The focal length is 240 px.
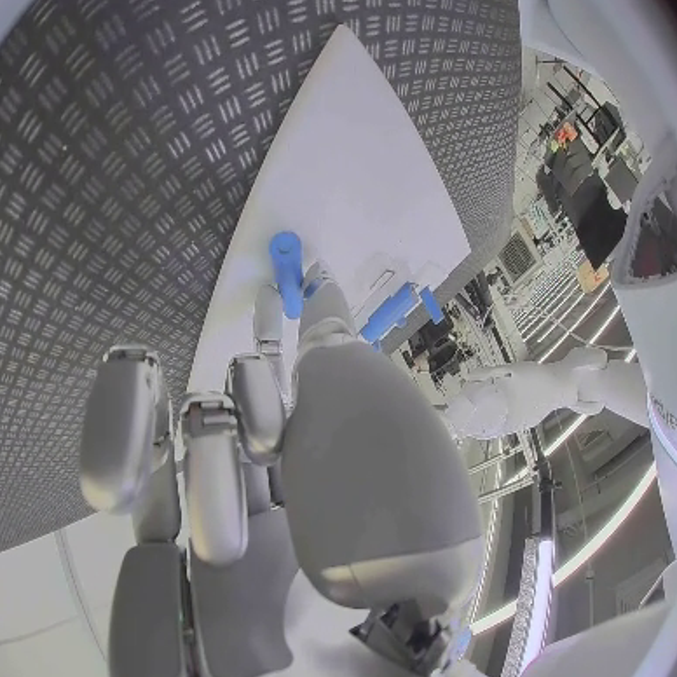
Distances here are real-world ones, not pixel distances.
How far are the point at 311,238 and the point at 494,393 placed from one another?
1.313 ft

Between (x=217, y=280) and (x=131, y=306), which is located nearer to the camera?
(x=131, y=306)

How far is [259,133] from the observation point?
6.5 centimetres

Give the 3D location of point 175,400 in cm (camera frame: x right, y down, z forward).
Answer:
(-12.8, 3.8, 15.3)

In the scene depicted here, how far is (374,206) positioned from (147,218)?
113mm

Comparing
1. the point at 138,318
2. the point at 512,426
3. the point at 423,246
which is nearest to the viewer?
the point at 138,318

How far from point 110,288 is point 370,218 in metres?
0.135

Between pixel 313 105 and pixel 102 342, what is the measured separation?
12.0 centimetres

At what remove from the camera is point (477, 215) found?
0.828ft

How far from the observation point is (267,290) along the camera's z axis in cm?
11.7

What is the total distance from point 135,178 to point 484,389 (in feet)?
1.537

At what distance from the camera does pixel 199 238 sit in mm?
79

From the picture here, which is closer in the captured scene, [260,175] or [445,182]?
[260,175]

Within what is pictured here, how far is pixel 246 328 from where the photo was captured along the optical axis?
14.2 centimetres

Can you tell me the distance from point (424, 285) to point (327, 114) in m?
0.276

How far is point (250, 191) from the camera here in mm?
80

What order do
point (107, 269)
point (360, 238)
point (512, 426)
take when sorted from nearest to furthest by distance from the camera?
point (107, 269)
point (360, 238)
point (512, 426)

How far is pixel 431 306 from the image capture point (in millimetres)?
307

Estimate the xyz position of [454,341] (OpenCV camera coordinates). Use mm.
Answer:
(921, 4, 1752)

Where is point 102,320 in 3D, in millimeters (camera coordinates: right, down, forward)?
(-99, -9, 66)

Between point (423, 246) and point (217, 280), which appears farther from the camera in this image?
point (423, 246)

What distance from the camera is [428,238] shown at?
0.209 metres

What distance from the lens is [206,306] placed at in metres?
0.110
